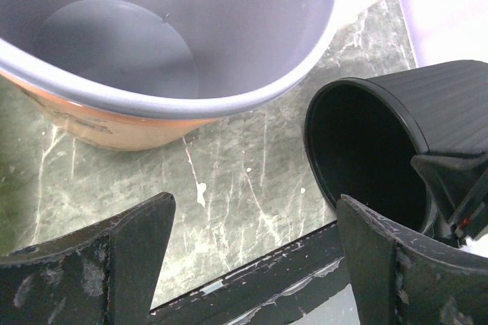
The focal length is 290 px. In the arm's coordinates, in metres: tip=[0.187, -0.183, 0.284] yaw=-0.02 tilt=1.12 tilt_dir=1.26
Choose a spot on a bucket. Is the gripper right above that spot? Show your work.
Bucket: at (134, 69)
Where the gripper would land: (155, 204)
Offset right in the picture ≈ -0.040 m
Offset up in the picture ≈ 0.177 m
Picture right, in the arm's axes = (cos(yaw), sin(yaw)) = (cos(-0.02), sin(-0.02)) = (1.000, -0.020)
Picture up, in the arm's axes = (-sin(yaw), cos(yaw)) = (0.020, 1.000)
Move = offset right × picture right + offset up × picture up = -0.040 × (1.000, -0.020) + 0.177 × (0.020, 1.000) = (-0.036, 0.178) m
Target = tip + move = (0.187, -0.183) + (-0.036, 0.178) = (0.151, -0.005) m
Length of the move = √((-0.036)² + 0.178²) = 0.182 m
Lined up (within 0.02 m)? 0.182 ≥ 0.02, so no
